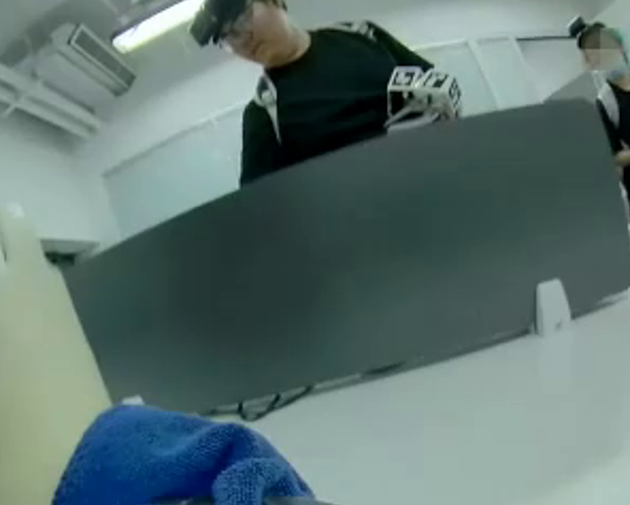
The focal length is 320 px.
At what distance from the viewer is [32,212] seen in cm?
185.8

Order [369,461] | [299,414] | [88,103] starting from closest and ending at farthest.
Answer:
[369,461]
[299,414]
[88,103]

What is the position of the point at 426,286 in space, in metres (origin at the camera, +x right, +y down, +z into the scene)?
(0.126, 0.035, 0.366)

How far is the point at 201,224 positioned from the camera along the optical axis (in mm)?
361

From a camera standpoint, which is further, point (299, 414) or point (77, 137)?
point (77, 137)

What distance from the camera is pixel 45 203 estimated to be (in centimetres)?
202.9

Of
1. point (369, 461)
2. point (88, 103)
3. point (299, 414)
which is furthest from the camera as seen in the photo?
point (88, 103)

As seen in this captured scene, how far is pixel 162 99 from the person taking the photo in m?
2.597

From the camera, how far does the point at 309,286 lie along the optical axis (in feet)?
1.205

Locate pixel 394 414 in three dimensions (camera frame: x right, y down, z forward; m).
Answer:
(0.084, 0.153, 0.291)

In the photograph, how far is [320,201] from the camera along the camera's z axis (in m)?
0.360

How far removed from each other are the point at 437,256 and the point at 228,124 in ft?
8.584

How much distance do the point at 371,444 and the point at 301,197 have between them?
0.258 meters

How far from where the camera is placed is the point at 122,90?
8.369ft

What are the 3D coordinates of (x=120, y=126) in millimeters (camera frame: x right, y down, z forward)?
(-1665, -1229, 2586)

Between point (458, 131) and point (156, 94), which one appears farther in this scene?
point (156, 94)

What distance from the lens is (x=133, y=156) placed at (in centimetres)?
258.6

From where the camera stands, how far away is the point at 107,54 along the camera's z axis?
2158mm

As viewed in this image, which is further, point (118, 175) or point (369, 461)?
point (118, 175)

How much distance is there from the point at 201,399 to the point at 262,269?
201mm

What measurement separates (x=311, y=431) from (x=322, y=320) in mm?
127

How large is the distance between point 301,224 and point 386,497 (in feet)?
0.896

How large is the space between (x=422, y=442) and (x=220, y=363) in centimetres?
25.6
